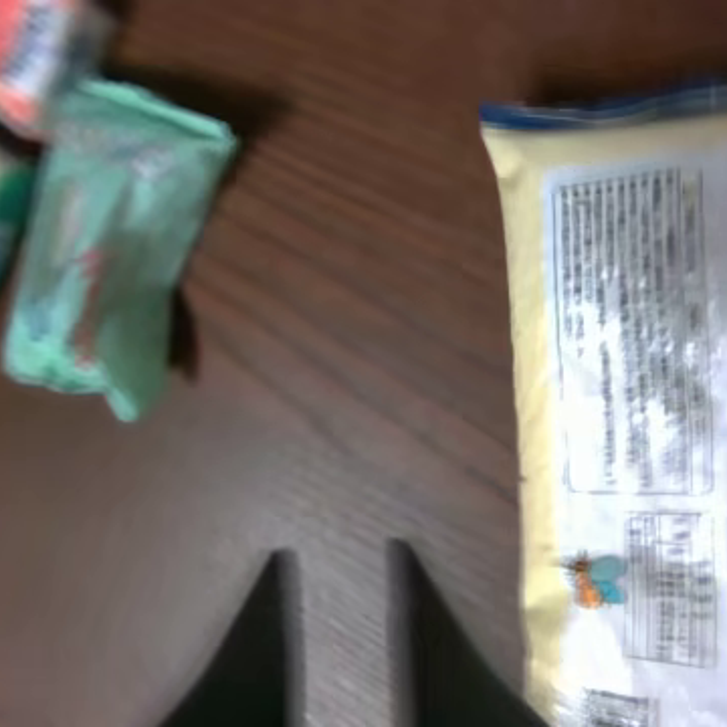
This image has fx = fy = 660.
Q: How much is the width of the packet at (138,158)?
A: 54 mm.
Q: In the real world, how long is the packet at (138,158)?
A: 112 mm.
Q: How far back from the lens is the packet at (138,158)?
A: 216 mm.
